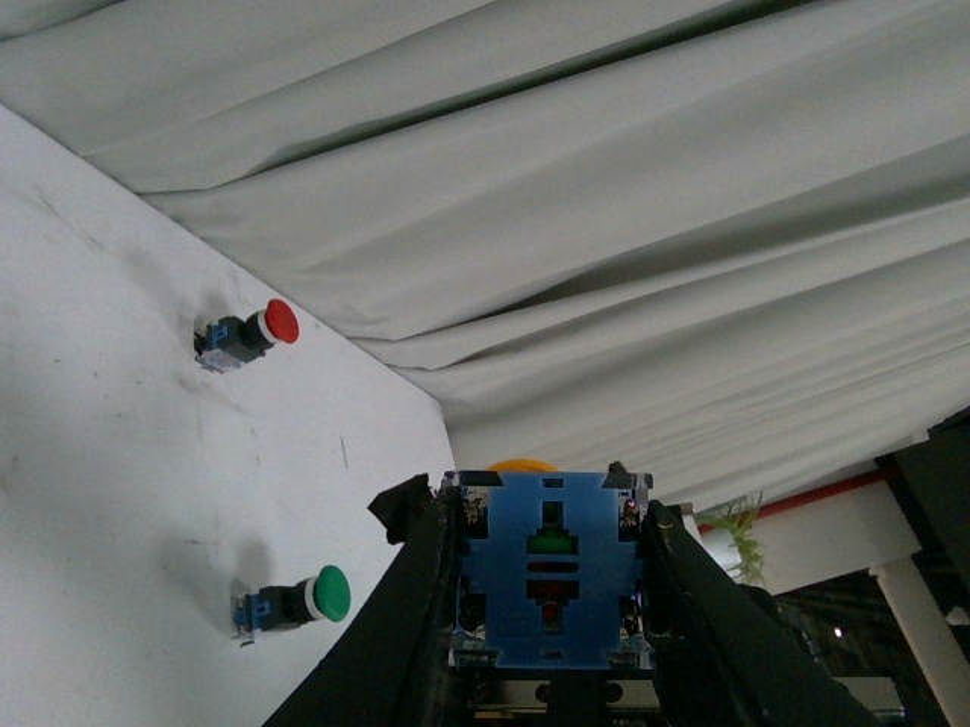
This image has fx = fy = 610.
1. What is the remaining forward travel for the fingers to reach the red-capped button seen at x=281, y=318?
about 351 mm
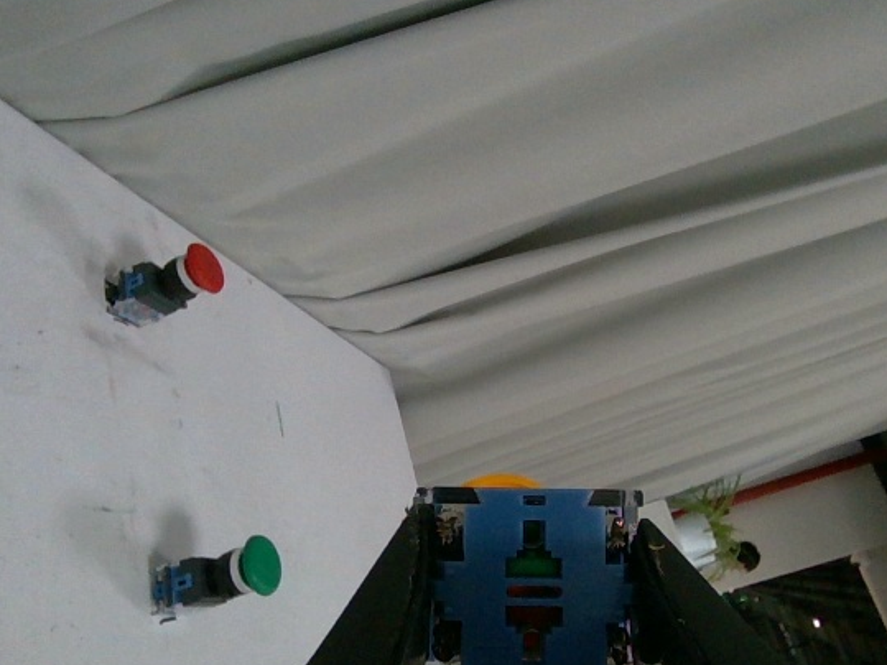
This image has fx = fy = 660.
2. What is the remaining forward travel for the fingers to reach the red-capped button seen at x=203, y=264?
about 303 mm
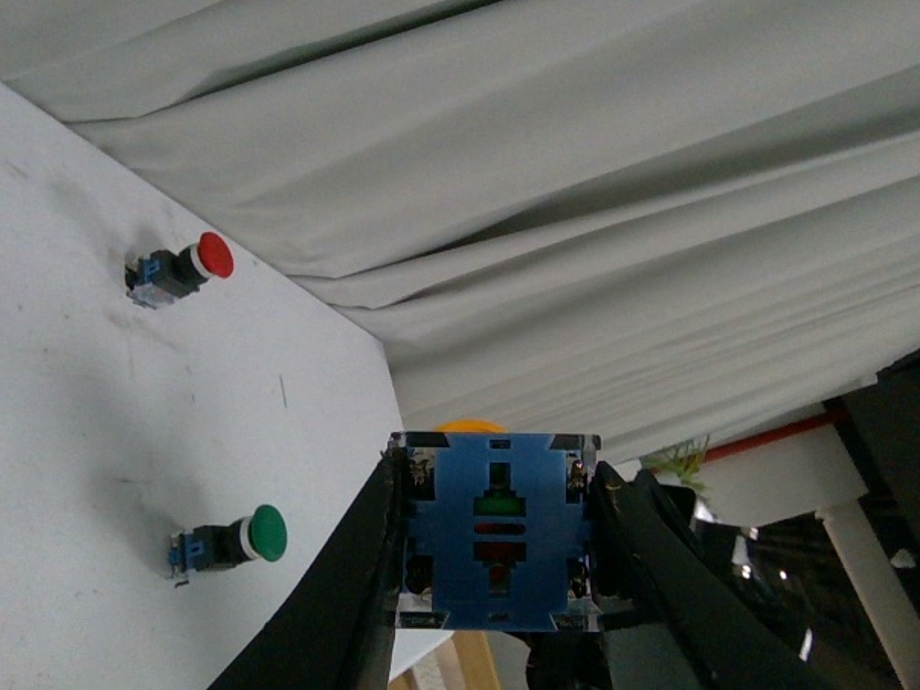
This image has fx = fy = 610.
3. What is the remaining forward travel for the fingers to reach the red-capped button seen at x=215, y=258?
about 349 mm
